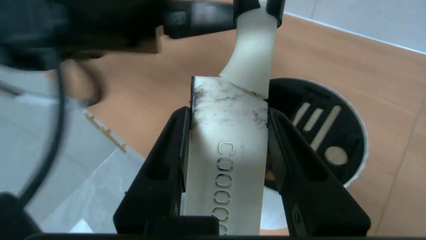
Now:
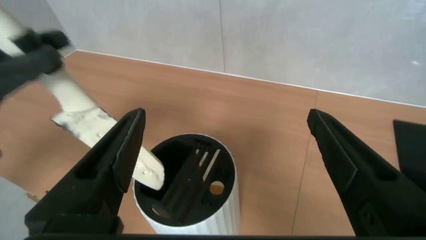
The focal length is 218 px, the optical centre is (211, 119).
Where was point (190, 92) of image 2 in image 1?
hidden
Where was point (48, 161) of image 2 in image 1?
[108, 87]
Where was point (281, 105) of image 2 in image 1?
[382, 70]
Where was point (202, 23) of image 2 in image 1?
out of view
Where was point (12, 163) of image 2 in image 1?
[75, 82]
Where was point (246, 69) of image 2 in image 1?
[343, 17]
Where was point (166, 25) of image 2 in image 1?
out of view
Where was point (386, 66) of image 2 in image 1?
out of view
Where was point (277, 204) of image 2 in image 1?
[364, 187]
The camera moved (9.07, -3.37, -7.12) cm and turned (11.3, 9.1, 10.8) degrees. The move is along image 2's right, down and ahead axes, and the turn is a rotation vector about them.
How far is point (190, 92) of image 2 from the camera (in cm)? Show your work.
Match in image 1: hidden, so can't triangulate
Depth ~ 78.2 cm
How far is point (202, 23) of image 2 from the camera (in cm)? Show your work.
Match in image 1: out of view, so can't triangulate
Depth ~ 68.5 cm
